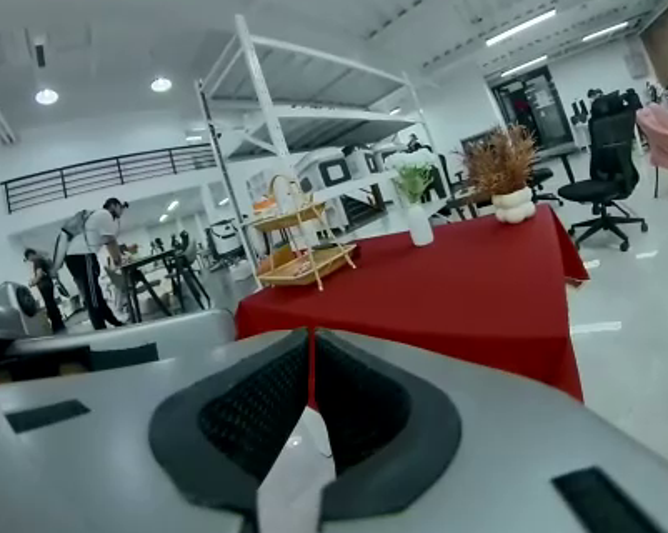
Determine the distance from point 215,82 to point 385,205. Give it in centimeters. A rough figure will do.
It's about 493cm.
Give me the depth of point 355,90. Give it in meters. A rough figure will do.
Depth: 1.85m.
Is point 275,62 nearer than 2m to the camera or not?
Yes.
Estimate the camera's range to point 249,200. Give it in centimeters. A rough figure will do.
Depth: 554cm.
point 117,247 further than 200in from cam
No.
